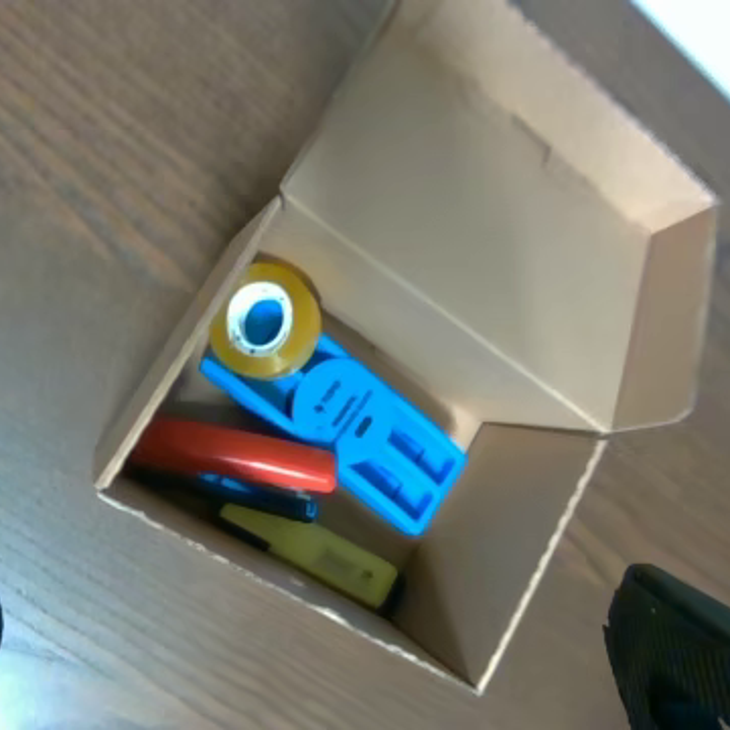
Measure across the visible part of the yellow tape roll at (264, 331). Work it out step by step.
Physical size: about 5.6 cm
Edges: (237, 373), (303, 278)
Size in the image = sqrt((303 - 237)^2 + (373 - 278)^2) = 116 px
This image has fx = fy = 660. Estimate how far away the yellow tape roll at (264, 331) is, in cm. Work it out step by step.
Distance = focal length * physical size / size in the image = 660 * 5.6 / 116 = 31.9 cm
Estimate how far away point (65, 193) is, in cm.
32.9
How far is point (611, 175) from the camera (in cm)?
34.5
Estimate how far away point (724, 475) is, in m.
0.464
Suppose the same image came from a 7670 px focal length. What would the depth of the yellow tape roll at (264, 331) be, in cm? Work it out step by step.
Distance = focal length * physical size / size in the image = 7670 * 5.6 / 116 = 370.3 cm
